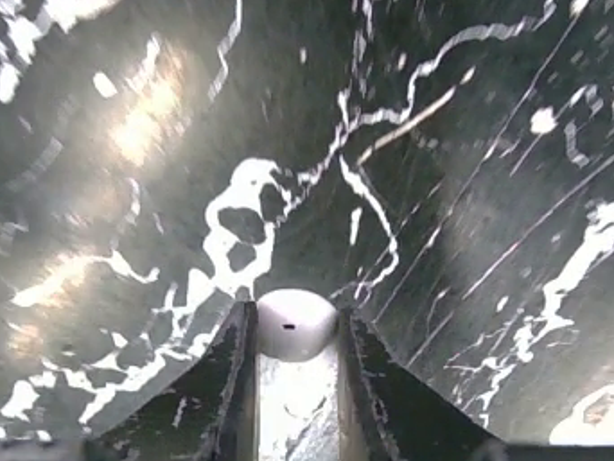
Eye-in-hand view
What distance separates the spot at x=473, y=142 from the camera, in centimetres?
21.4 cm

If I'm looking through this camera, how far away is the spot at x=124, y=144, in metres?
0.225 m

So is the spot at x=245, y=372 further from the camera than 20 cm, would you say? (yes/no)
No

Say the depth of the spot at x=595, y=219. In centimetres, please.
21.4 cm

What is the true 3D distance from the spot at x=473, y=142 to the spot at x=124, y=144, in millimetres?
109 mm

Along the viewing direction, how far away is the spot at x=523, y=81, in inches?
8.3 in

